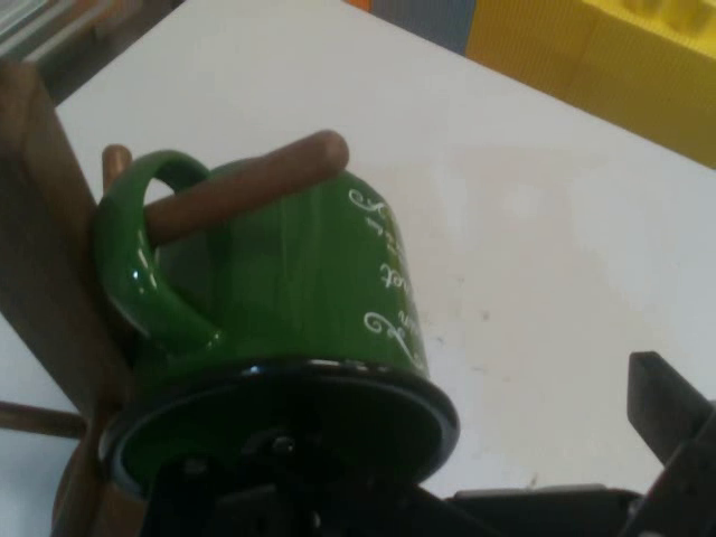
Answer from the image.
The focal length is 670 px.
[request] Depth reading at the wooden peg at (246,186)? Use millimeters.
[reply] 138 millimetres
[request] What's the camera's distance to the spot at (628,197)? Use millimeters.
[reply] 518 millimetres
[request] What depth would a depth sensor at the camera report for the spot at (455,293)? Use millimeters.
[reply] 460 millimetres
[request] Estimate the distance that separates the spot at (649,244) and the wooden peg at (246,186). Use millimeters.
[reply] 425 millimetres
[request] Camera-to-spot at (265,36) range? Use millimeters.
[reply] 592 millimetres
